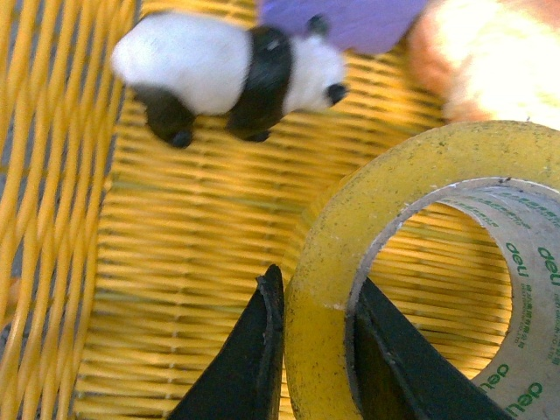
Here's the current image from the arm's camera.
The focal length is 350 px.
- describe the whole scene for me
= A dark gripper has a roll of yellowish tape by its edge, over a yellow woven basket or tray. A small black and white panda figure lies near the top left, with a purple object and a blurry pale orange object beyond it. The inside of the roll's core is whitish with repeated green lettering.
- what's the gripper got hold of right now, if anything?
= It's gripping the wall of a roll of yellowish tape, with a dark finger on each side.
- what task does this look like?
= Picking or placing a tape roll at a woven basket
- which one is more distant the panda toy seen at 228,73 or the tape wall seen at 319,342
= panda toy
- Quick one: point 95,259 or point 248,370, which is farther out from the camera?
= point 95,259
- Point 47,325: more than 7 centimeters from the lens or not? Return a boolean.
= True
